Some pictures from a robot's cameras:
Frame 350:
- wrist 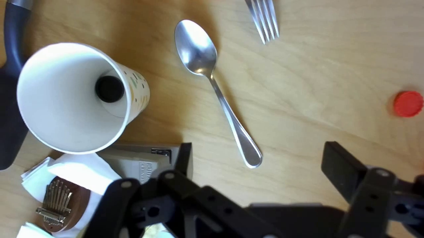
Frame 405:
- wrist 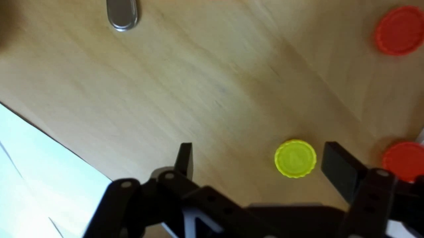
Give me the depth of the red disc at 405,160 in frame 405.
around 183 mm
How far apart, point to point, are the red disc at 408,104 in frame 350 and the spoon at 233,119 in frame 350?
around 210 mm
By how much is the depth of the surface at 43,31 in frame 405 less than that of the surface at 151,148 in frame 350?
101 mm
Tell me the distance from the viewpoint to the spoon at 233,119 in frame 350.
around 298 mm
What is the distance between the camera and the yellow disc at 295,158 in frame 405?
around 194 mm
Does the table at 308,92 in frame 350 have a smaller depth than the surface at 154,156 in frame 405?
no
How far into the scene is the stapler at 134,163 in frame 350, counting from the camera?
around 254 mm
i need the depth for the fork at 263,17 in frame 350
around 277 mm
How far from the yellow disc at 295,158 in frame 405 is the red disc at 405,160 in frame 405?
around 79 mm
